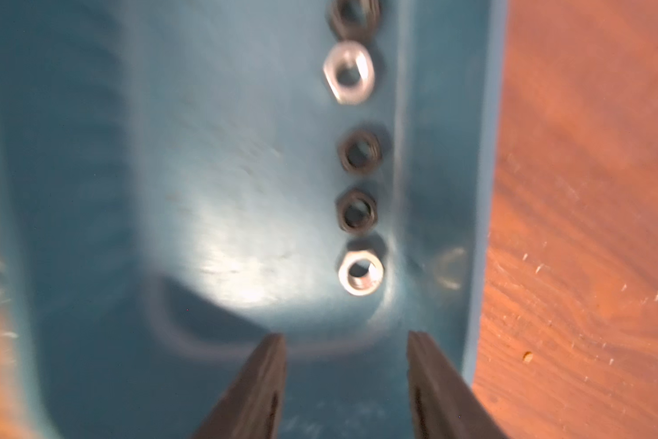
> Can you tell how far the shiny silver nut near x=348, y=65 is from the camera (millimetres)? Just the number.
163
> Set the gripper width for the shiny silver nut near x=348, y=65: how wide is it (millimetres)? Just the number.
26
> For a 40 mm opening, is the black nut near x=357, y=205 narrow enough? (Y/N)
Y.
